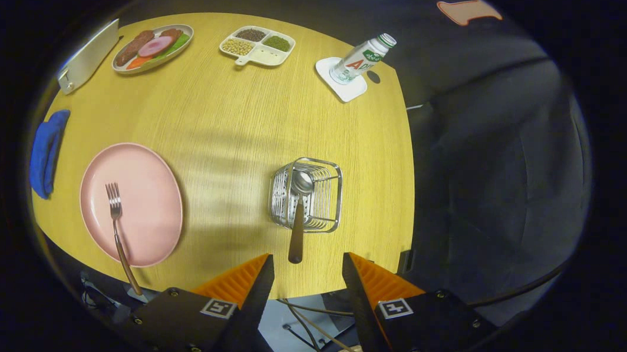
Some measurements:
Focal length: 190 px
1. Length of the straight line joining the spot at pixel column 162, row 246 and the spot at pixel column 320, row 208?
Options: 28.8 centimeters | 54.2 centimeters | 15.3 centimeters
28.8 centimeters
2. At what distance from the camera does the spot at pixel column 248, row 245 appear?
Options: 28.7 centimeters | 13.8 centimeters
28.7 centimeters
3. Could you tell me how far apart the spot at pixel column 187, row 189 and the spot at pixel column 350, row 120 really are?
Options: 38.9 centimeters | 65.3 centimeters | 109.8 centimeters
38.9 centimeters
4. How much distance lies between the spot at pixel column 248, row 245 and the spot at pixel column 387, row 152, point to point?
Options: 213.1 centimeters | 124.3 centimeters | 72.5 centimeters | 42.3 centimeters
42.3 centimeters
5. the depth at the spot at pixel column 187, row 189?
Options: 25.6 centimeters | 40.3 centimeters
25.6 centimeters
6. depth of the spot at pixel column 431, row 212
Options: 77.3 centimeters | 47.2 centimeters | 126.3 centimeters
77.3 centimeters
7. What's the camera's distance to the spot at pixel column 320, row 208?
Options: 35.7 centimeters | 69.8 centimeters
35.7 centimeters
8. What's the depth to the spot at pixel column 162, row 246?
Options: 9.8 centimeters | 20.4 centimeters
20.4 centimeters
